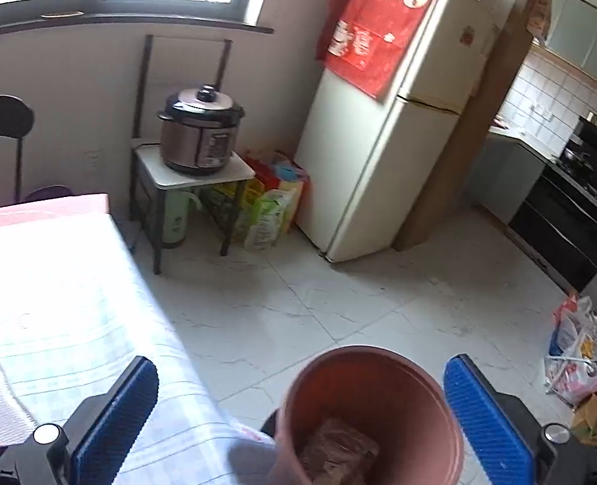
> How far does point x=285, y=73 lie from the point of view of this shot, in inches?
60.6 in
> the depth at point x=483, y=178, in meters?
2.748 m
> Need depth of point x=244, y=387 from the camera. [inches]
43.4 in
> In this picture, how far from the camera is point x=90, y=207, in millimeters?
487 mm
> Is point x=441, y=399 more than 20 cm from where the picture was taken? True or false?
true
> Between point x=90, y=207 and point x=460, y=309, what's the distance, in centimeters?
180.4 cm
